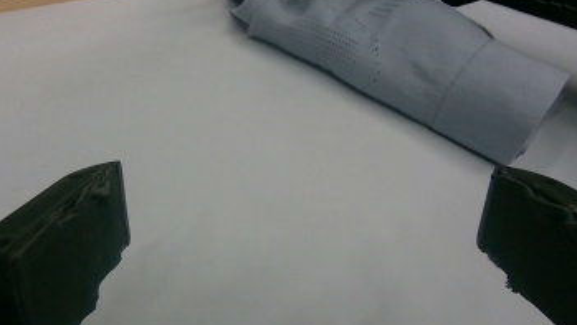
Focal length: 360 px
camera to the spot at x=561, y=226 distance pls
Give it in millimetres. 71
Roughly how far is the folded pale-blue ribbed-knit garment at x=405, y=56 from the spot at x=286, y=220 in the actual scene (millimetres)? 158
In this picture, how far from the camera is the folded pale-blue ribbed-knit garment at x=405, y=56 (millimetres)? 265
